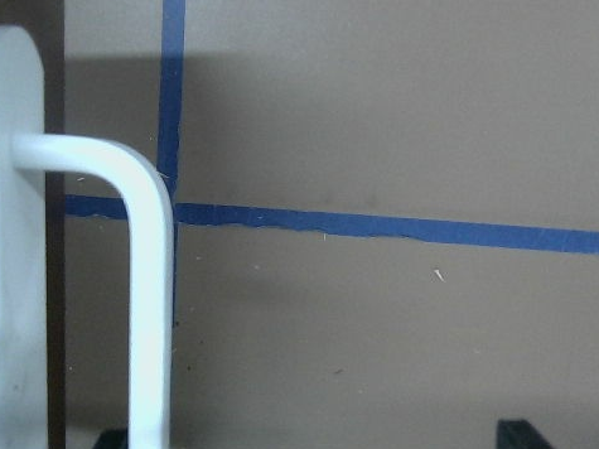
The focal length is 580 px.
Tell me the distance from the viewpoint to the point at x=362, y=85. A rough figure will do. 0.25 m.
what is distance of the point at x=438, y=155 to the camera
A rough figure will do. 0.26 m.
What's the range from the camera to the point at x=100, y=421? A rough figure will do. 0.28 m.
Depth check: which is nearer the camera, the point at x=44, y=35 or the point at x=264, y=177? The point at x=44, y=35.
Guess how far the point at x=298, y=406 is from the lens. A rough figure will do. 0.27 m.
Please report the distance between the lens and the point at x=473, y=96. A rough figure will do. 0.25 m.
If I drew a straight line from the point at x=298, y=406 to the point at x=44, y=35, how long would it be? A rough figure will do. 0.19 m.
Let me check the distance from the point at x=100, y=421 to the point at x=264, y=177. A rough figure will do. 0.14 m.
